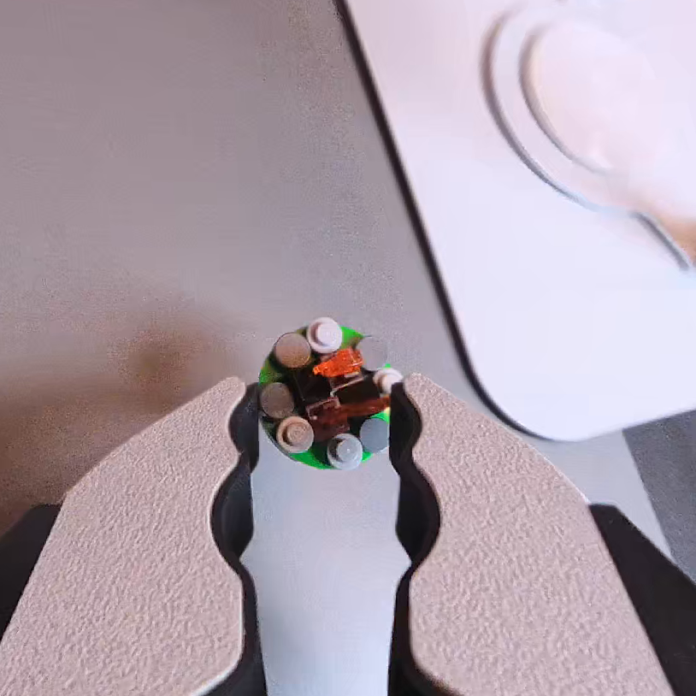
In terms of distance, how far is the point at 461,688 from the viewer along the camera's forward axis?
0.217 ft

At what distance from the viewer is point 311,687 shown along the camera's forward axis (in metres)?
0.163

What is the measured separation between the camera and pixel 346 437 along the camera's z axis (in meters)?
0.143

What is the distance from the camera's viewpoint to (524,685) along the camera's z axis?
6.7 cm

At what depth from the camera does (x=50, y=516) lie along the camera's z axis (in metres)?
0.088

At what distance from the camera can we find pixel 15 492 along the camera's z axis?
0.513 feet

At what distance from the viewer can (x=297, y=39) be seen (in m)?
0.236

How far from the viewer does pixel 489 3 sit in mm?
269
